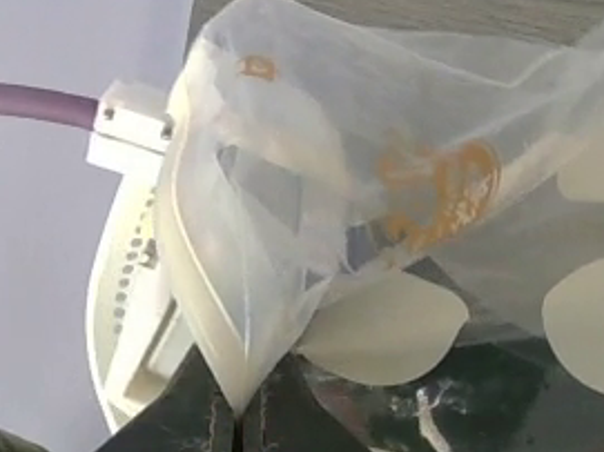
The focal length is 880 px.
How far into the scene is the spot at 79,159, counting from the camera in m?
Answer:
0.741 meters
Does the gap between the lens and the spot at 179,56 exceed 0.4 meters?
Answer:
yes
Work out how far the spot at 10,355 is from the camera's viewpoint. [m]
Answer:
0.774 meters
Less than 0.06 meters from the camera: is that where the spot at 203,388 is?
Answer:
no
Please estimate how far the spot at 221,375 lies from the spot at 10,355. [m]
Answer:
0.717 meters
How far away from the viewer does the spot at 221,375 sit in m?
Answer:
0.111 meters
From the camera, how far is the spot at 27,161 in m?
Answer:
0.716 meters
Say the depth of the spot at 569,7. [m]
Answer:
0.401 meters
